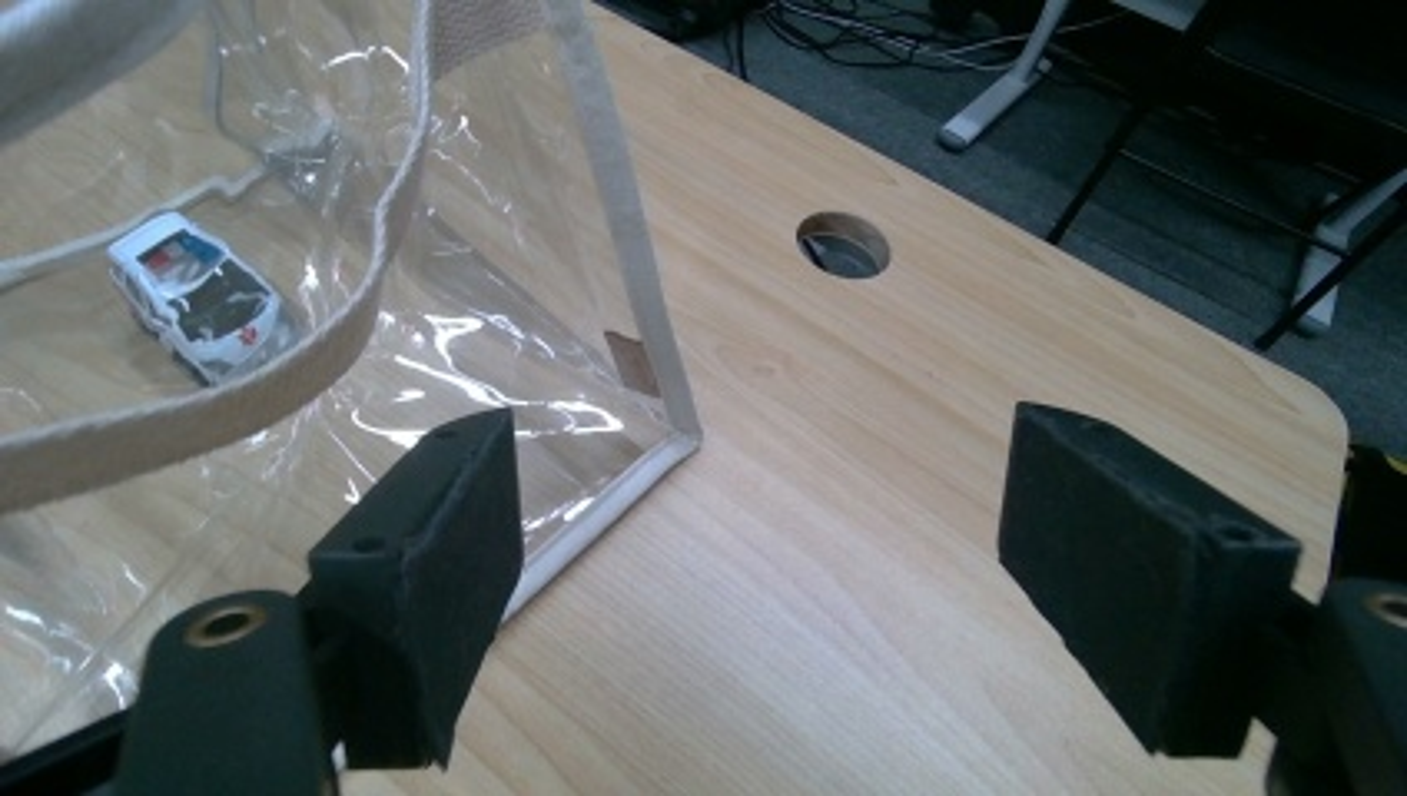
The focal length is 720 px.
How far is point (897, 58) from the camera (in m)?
1.701
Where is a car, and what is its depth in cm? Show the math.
Pixel: (204, 300)
Edges: (157, 335), (234, 257)
Apparent size = √((234 − 157)² + (335 − 257)²) = 110 px
True size ≈ 4.0 cm
Distance from the camera = focal length × true size / apparent size = 720 × 4.0 / 110 = 26.2 cm
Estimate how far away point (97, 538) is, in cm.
23.3
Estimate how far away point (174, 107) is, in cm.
35.1
